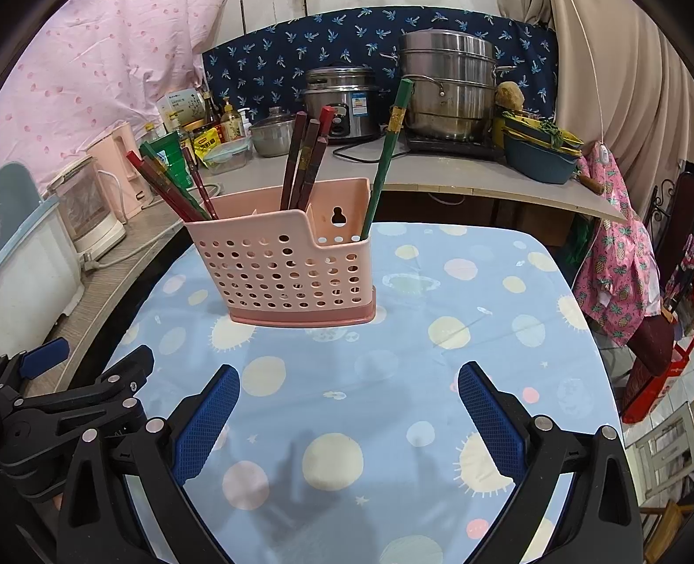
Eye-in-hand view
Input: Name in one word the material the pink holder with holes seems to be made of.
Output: plastic
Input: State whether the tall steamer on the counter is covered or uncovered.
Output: covered with a lid
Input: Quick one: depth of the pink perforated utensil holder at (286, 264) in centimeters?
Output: 25.2 centimeters
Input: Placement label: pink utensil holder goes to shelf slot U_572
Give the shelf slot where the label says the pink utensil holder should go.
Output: U_572
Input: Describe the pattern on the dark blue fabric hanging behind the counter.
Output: small light birds
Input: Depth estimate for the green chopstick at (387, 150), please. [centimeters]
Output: 17.5 centimeters
